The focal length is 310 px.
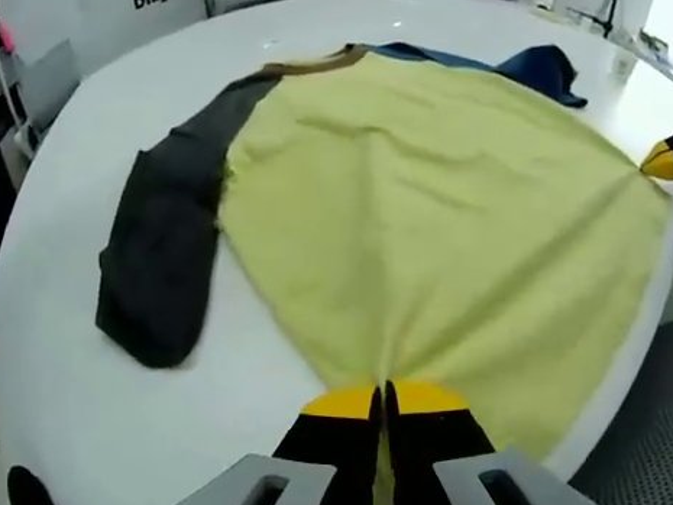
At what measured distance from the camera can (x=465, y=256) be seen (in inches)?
6.08

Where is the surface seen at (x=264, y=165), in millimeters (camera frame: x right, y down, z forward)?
(-52, -60, 207)

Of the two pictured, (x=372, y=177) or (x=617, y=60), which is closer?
(x=372, y=177)

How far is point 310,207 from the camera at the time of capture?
0.182m

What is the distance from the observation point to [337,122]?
0.232 metres

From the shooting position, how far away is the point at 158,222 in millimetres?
176

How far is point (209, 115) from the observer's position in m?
0.265

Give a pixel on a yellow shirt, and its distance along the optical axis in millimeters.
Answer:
(450, 207), 177 millimeters

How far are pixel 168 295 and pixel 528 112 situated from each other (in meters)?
0.349

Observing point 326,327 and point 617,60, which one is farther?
point 617,60

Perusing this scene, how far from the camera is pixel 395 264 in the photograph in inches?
5.98

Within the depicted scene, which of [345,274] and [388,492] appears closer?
[388,492]

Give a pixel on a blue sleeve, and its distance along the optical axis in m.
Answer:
(530, 65), 0.266 m

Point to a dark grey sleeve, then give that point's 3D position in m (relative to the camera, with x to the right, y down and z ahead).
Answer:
[161, 236], at (-0.110, -0.009, 0.169)

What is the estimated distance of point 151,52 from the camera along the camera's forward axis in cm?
55.1

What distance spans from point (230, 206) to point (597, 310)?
229 mm

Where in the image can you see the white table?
(89,388)

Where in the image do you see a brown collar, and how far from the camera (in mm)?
(307, 64), 309 mm

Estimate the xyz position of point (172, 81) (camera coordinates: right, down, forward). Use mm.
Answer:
(-258, -249, 364)

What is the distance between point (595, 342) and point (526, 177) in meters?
0.131

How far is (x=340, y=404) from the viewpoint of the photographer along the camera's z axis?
0.300 ft
